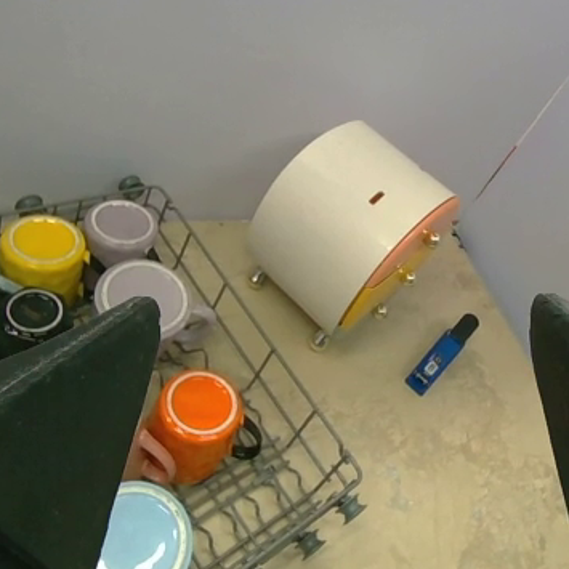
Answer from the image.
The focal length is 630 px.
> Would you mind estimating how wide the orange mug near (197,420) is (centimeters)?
8.3 cm wide.
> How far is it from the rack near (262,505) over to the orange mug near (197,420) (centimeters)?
Estimated: 14.0 cm.
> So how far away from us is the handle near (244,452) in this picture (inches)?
Looks like 26.2 in.
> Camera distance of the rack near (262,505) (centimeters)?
Estimated at 66.3 cm.
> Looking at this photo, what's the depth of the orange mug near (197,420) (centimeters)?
That's 59.9 cm.
